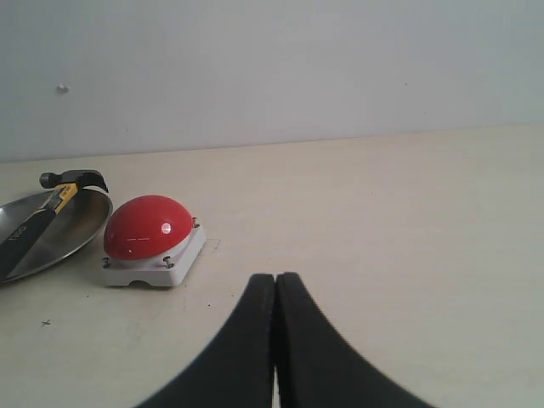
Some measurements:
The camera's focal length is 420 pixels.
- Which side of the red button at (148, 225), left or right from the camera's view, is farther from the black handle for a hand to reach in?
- Right.
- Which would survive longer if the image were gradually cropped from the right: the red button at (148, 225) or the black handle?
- The black handle.
